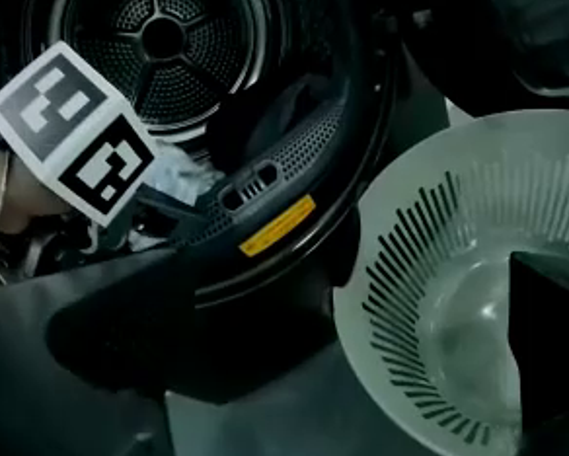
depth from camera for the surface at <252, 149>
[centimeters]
The camera is 43.5 centimeters from the surface at <252, 149>.

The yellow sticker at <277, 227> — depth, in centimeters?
Roughly 35.7 centimeters from the viewpoint.

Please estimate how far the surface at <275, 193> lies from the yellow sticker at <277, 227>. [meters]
Somewhere around 0.039 meters.

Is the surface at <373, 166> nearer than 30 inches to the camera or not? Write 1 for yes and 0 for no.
1

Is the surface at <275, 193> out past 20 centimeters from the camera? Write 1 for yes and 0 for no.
1

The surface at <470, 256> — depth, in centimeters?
Roughly 44.9 centimeters from the viewpoint.

